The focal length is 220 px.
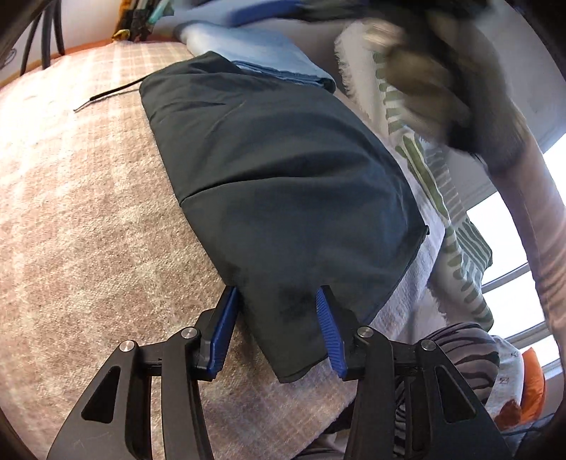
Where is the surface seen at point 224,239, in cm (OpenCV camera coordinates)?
(-3.2, 0.2, 12.2)

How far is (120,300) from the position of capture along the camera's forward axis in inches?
3.72

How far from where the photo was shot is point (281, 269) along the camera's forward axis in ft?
0.412

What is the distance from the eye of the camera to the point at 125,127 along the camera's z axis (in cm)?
13.9

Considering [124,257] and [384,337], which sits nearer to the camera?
[384,337]

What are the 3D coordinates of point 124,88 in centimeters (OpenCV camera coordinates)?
(-17.5, -16.6, 15.6)

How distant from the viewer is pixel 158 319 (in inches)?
4.00

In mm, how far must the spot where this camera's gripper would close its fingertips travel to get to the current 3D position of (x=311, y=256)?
30

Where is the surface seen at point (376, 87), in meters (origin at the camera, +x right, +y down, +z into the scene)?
(0.271, -0.412, 0.460)

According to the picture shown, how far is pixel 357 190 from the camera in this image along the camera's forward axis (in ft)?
0.567

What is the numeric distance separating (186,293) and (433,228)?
1.452 feet

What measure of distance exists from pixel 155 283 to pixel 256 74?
26.3cm

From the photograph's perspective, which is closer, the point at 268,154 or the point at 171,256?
the point at 171,256

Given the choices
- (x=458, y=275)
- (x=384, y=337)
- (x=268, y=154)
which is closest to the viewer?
(x=384, y=337)

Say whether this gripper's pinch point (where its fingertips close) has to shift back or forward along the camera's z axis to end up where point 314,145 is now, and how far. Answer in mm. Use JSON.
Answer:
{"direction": "forward", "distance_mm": 37}

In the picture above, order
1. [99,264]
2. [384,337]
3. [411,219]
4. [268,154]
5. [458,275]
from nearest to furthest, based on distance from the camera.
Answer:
[384,337] < [99,264] < [268,154] < [411,219] < [458,275]

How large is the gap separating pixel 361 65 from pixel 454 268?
0.604 m

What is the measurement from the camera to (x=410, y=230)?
207 millimetres

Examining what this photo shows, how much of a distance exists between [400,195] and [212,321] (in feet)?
0.753

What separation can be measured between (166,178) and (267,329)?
12.4 cm

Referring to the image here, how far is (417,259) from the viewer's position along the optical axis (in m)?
0.264

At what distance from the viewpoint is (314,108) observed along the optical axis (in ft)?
0.658

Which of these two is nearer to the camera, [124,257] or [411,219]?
[124,257]

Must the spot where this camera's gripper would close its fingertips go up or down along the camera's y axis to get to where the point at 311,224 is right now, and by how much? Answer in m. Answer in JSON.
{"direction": "up", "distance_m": 0.042}

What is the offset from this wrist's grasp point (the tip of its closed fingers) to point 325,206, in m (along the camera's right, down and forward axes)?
(0.034, -0.056, 0.024)

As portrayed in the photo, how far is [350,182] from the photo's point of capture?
0.170 m

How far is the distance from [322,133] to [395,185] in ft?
0.347
